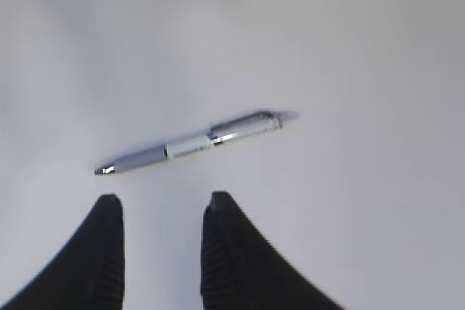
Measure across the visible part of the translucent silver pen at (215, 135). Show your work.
True size ≈ 14.9 cm
Opposite edges: (96, 169), (293, 113)
Size in the image = √((293 - 96)² + (169 - 113)²) = 205 px
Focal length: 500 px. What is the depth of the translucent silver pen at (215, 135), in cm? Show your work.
Depth = focal length × true size / size in the image = 500 × 14.9 / 205 = 36.3 cm
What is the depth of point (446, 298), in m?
0.35
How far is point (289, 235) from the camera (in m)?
0.36
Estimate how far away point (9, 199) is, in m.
0.38
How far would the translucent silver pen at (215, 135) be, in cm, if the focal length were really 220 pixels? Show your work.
Depth = focal length × true size / size in the image = 220 × 14.9 / 205 = 16.0 cm
